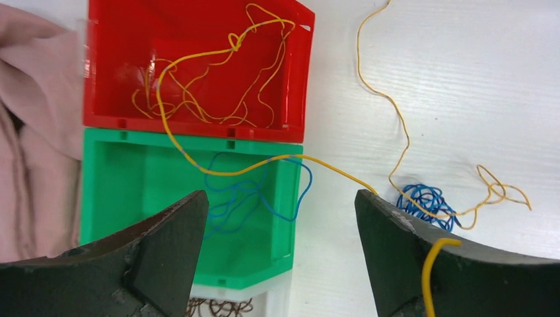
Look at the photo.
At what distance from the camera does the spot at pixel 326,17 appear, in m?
0.286 meters, roughly.
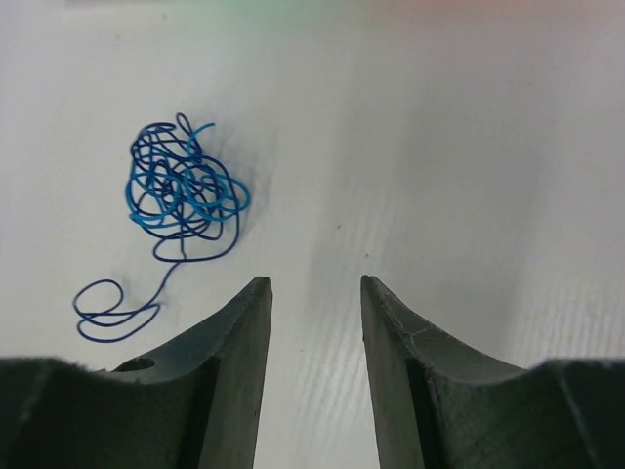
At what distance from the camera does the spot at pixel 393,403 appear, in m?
0.083 meters, roughly.
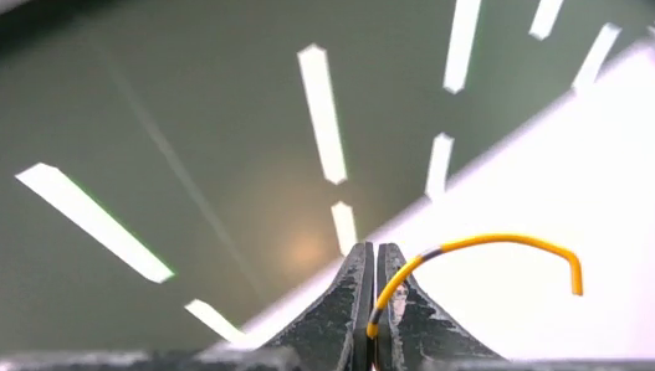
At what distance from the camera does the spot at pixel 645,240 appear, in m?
0.739 meters, roughly.
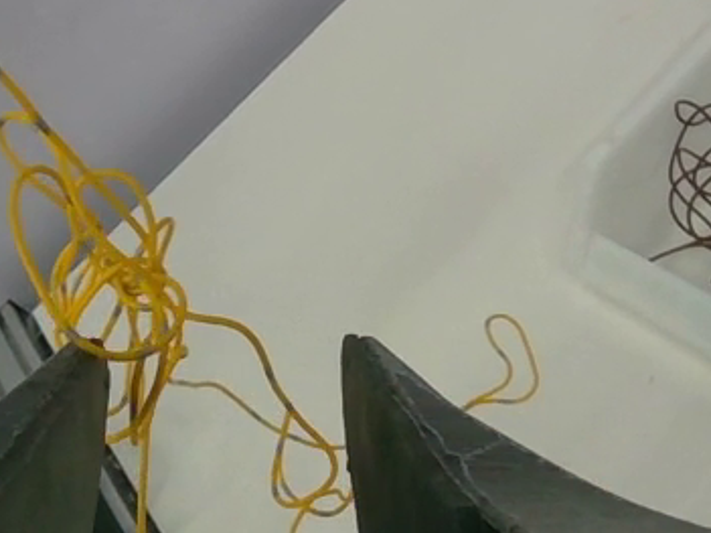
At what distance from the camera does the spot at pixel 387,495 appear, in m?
0.103 meters, roughly.
